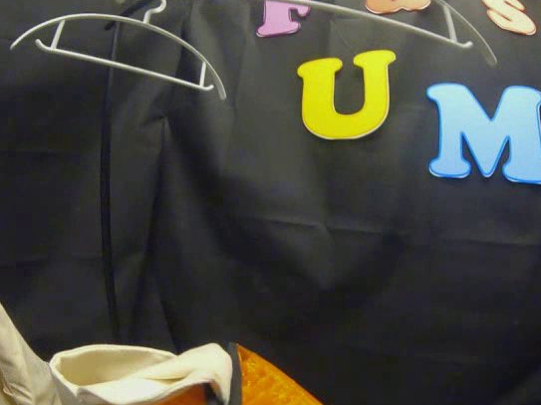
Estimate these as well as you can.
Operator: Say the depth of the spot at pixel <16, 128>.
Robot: 0.66 m.
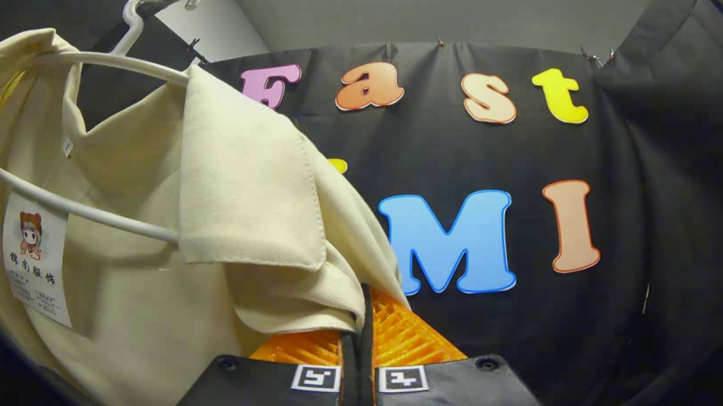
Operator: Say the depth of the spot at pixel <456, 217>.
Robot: 0.68 m.
